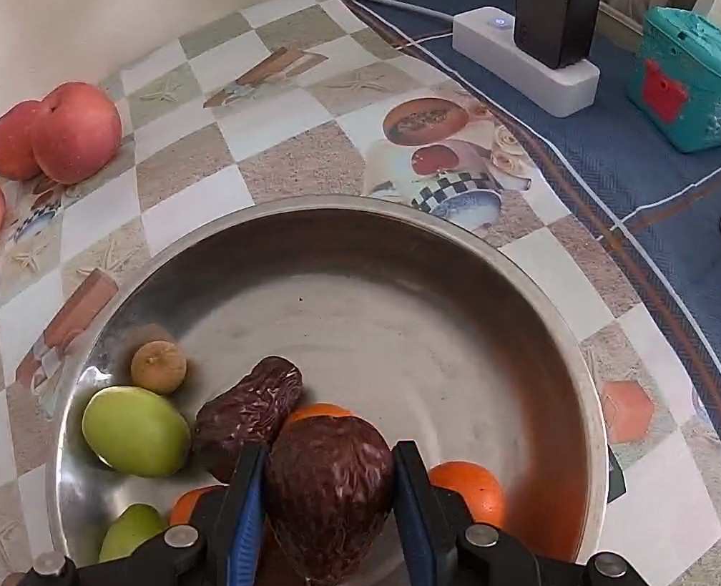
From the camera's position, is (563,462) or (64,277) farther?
(64,277)

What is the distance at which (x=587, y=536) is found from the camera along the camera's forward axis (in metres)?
0.116

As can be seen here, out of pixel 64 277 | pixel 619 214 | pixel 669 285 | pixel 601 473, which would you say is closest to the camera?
pixel 601 473

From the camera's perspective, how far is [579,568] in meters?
0.069

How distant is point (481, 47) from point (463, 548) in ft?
1.025

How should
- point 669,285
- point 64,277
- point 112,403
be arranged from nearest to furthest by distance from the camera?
point 112,403 < point 669,285 < point 64,277

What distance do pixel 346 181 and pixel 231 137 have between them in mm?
88

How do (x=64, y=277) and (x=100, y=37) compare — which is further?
(x=100, y=37)

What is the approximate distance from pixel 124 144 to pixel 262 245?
191 millimetres

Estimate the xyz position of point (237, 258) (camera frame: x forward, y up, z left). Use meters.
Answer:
(0.201, 0.017, 0.058)

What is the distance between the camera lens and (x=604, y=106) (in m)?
0.258

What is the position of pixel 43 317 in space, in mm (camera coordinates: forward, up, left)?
(218, -10, 193)

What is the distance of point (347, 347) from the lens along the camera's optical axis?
193mm

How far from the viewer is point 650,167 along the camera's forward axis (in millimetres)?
225

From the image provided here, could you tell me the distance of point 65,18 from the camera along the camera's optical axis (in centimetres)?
28.9

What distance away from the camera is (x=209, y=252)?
19.5 centimetres

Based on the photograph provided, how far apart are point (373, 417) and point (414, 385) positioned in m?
0.022

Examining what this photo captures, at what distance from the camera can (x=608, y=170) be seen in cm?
21.6

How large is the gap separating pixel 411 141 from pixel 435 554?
0.701ft

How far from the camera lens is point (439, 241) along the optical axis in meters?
0.180

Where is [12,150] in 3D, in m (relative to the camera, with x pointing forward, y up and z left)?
(0.267, 0.130, 0.284)

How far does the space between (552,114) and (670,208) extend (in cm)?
9.8

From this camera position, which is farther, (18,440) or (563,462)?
(18,440)
